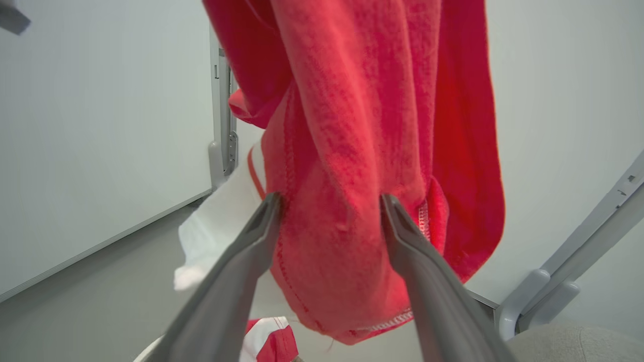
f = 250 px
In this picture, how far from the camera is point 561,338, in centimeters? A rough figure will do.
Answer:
Approx. 34 centimeters.
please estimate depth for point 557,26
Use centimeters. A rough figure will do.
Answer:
Approx. 40 centimeters.
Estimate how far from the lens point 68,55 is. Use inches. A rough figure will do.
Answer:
Approx. 15 inches.
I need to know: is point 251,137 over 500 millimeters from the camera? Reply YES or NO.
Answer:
YES.
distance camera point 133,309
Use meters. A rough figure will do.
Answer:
Approx. 0.54 meters.
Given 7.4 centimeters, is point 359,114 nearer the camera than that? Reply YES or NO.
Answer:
NO.
